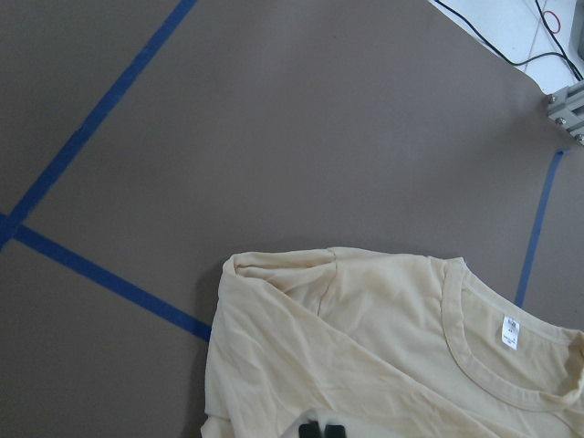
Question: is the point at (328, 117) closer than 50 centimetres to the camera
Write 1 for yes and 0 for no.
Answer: 1

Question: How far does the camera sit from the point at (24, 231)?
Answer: 27.2 centimetres

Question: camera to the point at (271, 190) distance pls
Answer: 34.1 centimetres

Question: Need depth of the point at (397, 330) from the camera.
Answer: 34.9 centimetres

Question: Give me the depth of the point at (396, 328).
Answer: 34.9 centimetres

